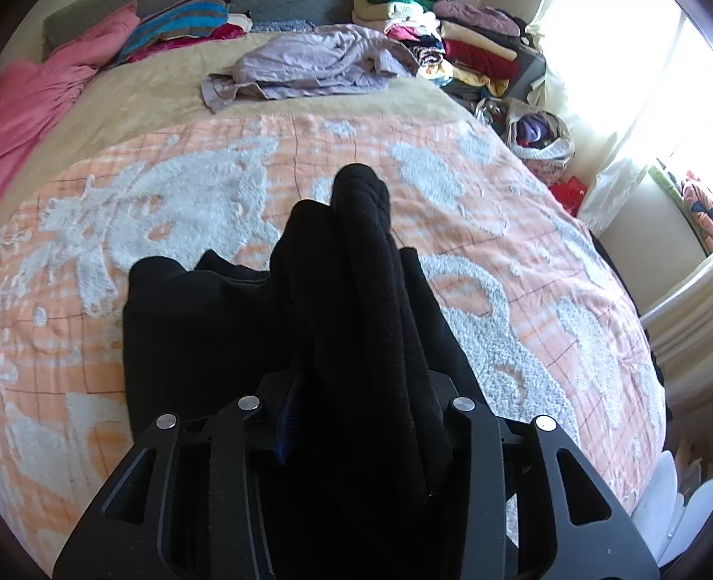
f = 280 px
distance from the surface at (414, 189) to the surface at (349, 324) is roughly 28.2 cm
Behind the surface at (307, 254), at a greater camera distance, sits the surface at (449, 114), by 42.5 cm.
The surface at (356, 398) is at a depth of 7.3 cm.
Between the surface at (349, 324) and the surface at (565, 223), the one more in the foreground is the surface at (349, 324).
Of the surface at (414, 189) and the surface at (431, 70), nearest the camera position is the surface at (414, 189).
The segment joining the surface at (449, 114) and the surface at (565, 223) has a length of 35.2 cm.
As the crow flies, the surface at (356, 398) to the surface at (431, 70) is 153.5 cm.
